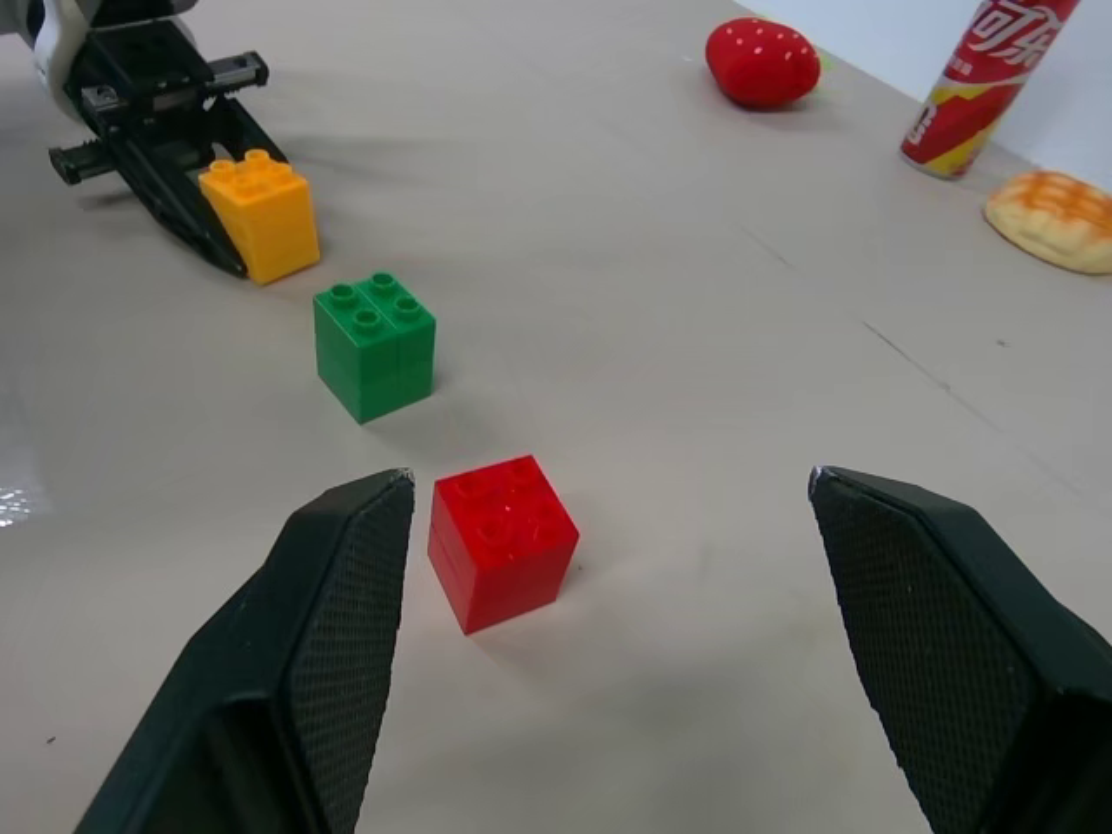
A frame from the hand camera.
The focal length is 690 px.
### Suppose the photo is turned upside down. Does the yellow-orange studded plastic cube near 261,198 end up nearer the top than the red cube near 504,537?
no

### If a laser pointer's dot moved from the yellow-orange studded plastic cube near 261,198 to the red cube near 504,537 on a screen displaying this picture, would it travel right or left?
right

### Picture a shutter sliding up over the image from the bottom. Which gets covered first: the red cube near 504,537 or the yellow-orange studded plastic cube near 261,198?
the red cube

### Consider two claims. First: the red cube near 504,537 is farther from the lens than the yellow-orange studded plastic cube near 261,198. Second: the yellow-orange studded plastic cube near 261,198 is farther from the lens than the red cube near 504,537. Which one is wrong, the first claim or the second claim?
the first claim

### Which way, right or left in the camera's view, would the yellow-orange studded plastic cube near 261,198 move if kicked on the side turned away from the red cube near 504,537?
right

